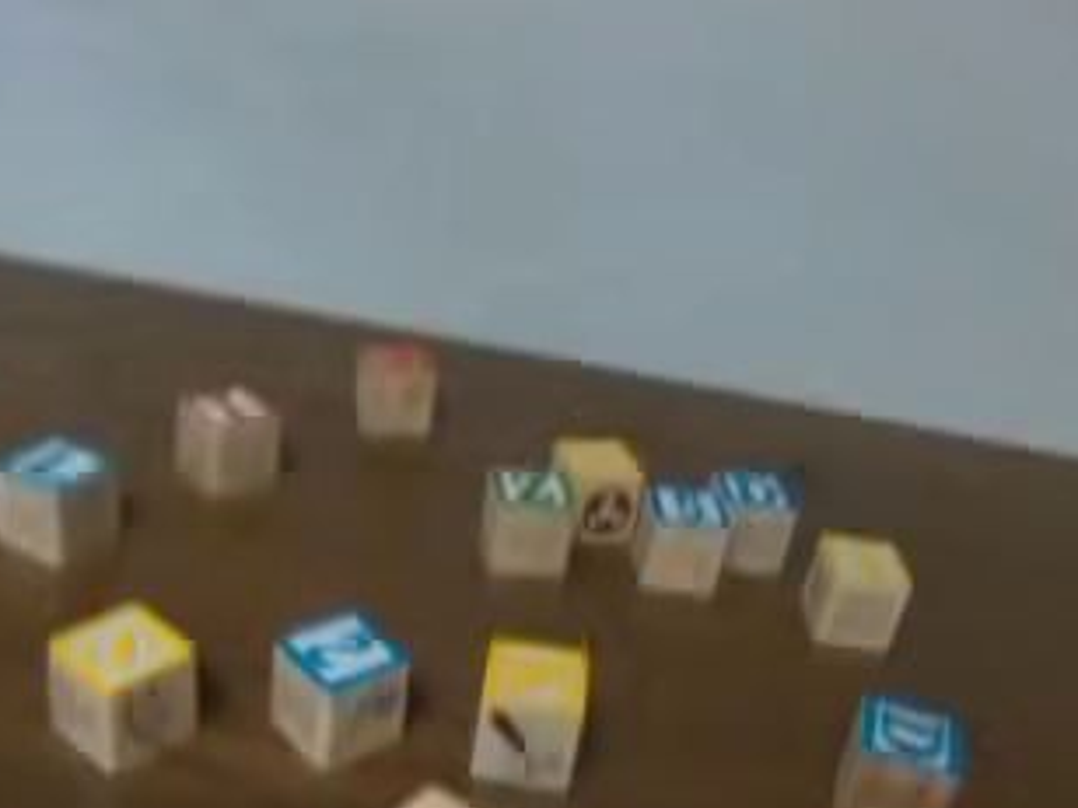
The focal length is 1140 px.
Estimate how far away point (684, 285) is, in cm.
59.5
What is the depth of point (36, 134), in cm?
58.0
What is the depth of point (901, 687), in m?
0.413
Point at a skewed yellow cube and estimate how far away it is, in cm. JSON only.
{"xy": [537, 669], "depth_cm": 34.0}
